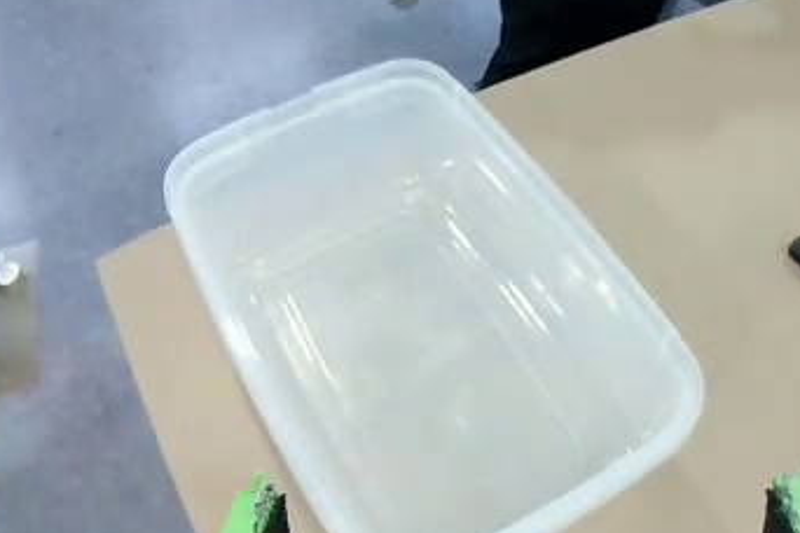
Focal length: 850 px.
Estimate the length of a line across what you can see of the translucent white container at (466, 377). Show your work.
Physical size ≈ 21.4 cm
Edge pixels: (258, 409), (581, 215)
Size in pixels = √((581 − 258)² + (409 − 215)²) = 377 px
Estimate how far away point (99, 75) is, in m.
2.013
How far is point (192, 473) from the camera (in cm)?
52.0
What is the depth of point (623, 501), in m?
0.522
